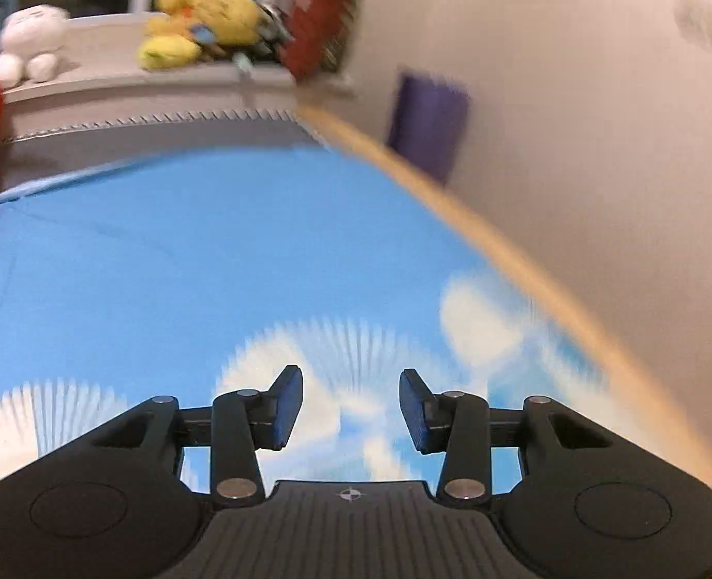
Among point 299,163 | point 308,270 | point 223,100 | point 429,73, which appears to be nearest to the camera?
point 308,270

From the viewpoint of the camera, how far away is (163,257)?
0.476 meters

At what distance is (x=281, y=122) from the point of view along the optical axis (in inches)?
38.77

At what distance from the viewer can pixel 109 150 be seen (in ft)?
2.218

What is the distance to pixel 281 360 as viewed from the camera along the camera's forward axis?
0.399 m

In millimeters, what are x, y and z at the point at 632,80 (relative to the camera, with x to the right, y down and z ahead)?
(624, -468, 612)

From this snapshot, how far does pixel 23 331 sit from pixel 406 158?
971mm

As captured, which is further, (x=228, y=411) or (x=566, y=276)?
(x=566, y=276)

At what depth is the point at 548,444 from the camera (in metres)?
0.067

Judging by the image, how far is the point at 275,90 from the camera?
3.277 feet

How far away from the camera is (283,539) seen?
0.151 ft

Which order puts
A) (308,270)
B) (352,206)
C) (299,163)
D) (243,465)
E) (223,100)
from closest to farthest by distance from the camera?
(243,465)
(308,270)
(352,206)
(299,163)
(223,100)

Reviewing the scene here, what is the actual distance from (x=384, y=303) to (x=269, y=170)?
40.0 centimetres

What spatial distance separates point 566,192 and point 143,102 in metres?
1.097

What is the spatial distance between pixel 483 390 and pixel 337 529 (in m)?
0.409

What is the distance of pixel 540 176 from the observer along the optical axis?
2.915 feet

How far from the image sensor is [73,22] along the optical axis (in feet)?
3.285

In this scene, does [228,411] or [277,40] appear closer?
[228,411]

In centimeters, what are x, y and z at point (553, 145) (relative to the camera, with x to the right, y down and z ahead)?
(49.6, -35.9, 83.2)

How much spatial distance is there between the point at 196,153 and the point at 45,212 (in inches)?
13.59

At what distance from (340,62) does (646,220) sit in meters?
0.943

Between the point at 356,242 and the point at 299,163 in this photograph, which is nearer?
the point at 356,242

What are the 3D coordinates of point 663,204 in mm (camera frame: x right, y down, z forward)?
(674, -183, 635)
